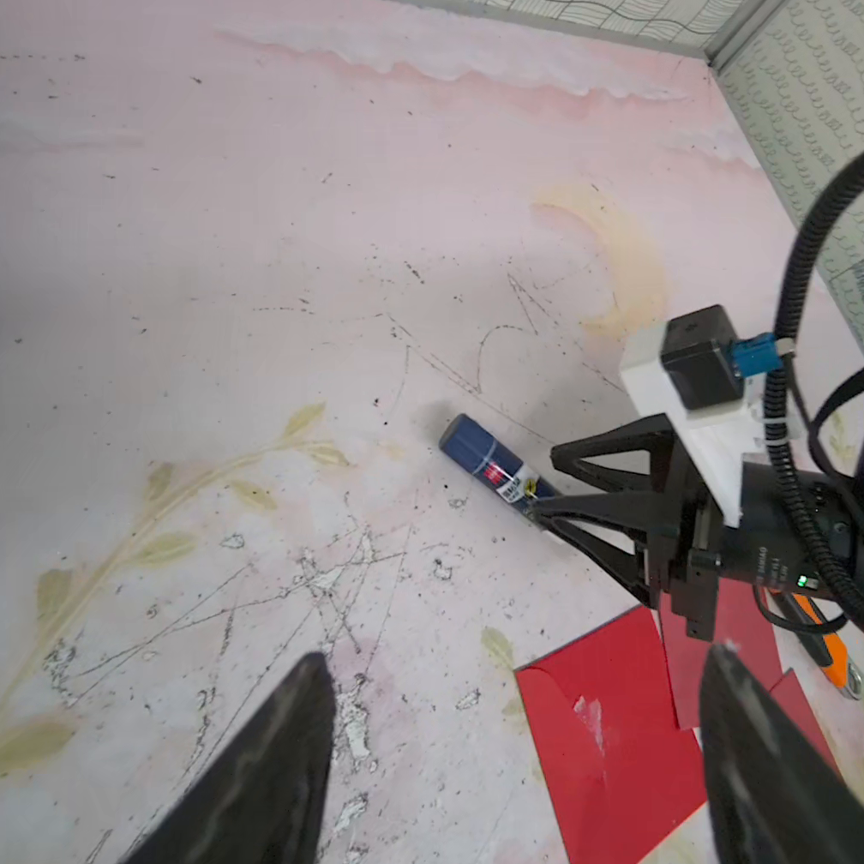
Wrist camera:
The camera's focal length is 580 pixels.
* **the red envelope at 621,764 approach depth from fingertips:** 5 in
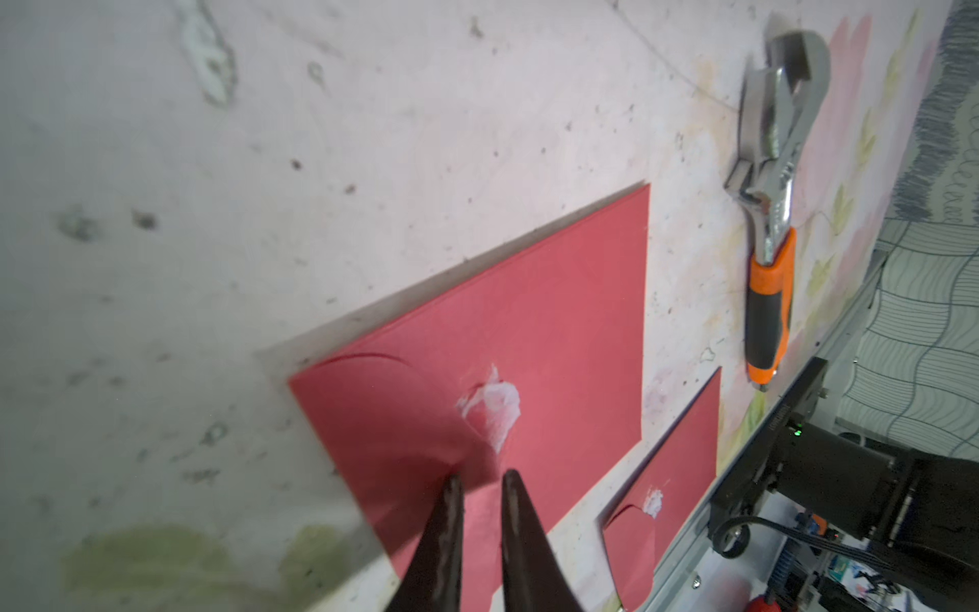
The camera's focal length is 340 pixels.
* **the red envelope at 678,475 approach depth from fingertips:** 3 in
